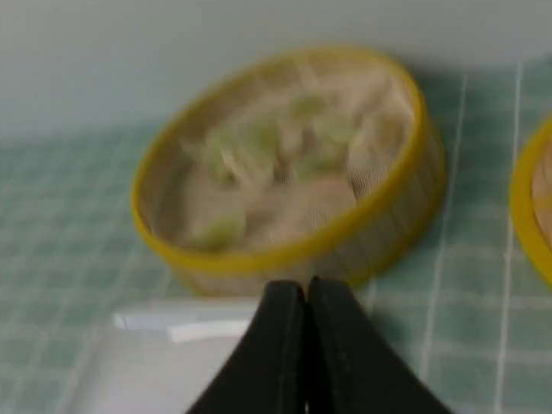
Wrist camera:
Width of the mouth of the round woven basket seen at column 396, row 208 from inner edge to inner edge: 24 cm
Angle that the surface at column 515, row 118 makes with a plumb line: 90 degrees
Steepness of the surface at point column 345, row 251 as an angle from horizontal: 87 degrees
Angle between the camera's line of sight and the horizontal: 41 degrees
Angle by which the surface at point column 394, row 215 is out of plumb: 1 degree
